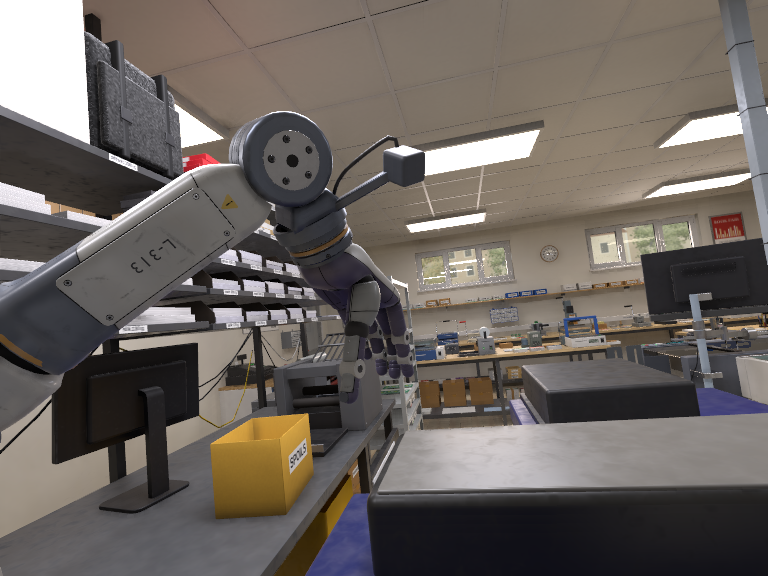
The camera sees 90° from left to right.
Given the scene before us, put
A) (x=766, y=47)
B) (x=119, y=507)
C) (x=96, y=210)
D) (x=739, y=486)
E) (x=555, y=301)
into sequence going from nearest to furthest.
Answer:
1. (x=739, y=486)
2. (x=119, y=507)
3. (x=96, y=210)
4. (x=766, y=47)
5. (x=555, y=301)

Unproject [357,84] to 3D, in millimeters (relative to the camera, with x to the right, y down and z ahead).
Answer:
(-157, -1209, 2270)

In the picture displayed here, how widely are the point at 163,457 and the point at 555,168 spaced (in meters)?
4.28

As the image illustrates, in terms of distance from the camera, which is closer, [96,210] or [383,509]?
[383,509]

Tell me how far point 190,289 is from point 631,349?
2.92 meters

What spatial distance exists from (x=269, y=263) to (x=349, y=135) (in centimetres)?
142.7

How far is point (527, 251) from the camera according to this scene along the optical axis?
685.3 cm

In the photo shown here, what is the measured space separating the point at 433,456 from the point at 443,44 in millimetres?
2076

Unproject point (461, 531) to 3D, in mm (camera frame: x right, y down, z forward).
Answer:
(108, 341, 535)

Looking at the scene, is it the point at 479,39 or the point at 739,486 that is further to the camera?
the point at 479,39

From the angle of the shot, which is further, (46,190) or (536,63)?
(536,63)

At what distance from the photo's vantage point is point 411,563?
546mm

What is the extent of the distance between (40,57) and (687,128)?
425.0cm

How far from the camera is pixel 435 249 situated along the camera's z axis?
283.19 inches

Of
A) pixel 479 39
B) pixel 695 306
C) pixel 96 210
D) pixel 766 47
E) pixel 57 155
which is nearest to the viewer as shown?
pixel 57 155

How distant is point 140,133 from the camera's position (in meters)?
1.23

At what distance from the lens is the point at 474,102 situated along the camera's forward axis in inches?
102.87

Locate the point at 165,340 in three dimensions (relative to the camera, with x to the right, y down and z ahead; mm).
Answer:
(-1982, 476, 3467)

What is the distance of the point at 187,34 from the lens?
1.76 m

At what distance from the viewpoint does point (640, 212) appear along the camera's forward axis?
6.51m

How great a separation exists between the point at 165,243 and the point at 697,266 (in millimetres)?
2754

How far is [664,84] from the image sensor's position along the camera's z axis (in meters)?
2.65

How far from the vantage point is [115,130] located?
3.738 feet
